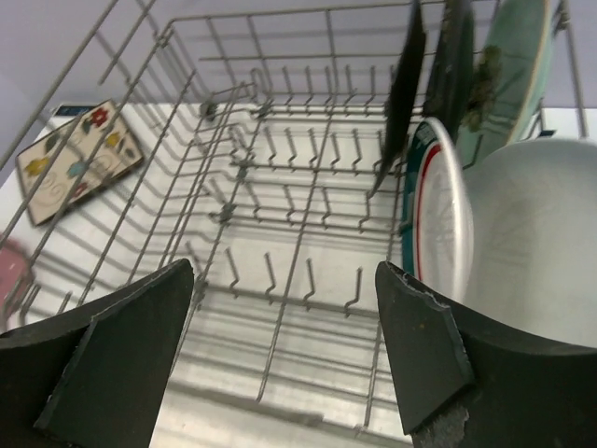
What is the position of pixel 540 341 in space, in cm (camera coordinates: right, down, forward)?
(4.9, 2.3, 7.3)

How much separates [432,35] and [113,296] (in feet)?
1.633

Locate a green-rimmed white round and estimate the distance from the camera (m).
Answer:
(438,215), 0.326 m

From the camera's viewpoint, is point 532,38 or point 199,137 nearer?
point 532,38

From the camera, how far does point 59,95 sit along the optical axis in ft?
2.450

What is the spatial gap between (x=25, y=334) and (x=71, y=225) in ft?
1.987

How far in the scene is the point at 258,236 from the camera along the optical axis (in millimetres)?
496

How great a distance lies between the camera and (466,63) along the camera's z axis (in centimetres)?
29.7

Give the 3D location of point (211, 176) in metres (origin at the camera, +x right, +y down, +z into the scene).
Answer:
(-0.135, -0.081, 0.563)

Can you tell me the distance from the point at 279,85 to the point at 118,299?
0.546 m

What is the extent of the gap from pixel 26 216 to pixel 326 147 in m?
0.525

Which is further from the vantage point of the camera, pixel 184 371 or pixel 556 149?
pixel 184 371

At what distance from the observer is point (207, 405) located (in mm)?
411

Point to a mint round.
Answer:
(513,75)

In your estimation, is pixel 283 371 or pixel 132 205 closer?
pixel 283 371

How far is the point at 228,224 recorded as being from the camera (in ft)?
1.663

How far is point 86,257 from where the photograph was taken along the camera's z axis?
553 mm

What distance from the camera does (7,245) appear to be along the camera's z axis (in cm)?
57.8

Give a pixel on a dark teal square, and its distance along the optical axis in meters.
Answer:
(406, 84), 0.310 meters

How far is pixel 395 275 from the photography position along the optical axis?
124 millimetres
